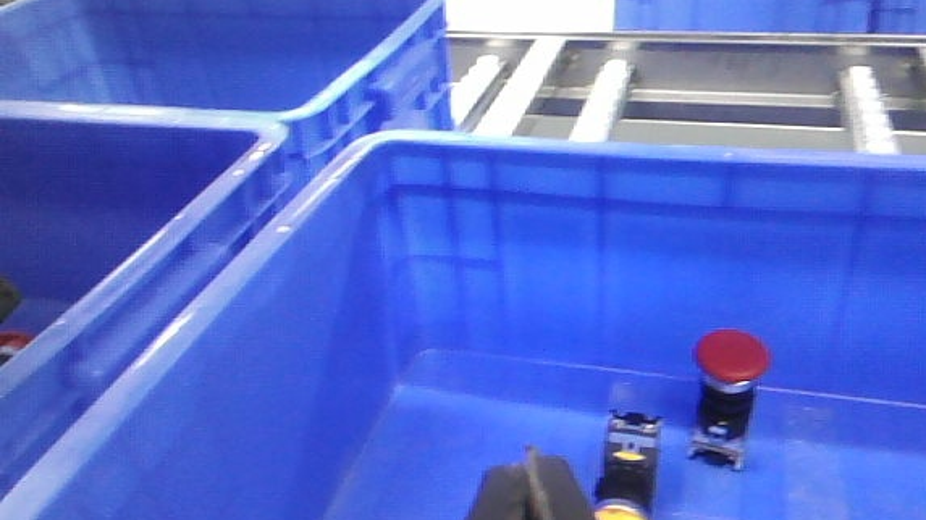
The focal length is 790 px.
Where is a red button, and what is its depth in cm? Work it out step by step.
Location: (732, 360)
Edge pixels: (695, 356), (770, 356)
Apparent size = 770 - 695 = 75 px
True size ≈ 3.8 cm
Depth = focal length · true size / apparent size = 790 · 3.8 / 75 = 40.0 cm
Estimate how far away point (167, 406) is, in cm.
30.0
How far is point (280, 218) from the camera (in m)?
0.388
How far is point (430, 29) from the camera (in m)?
0.694
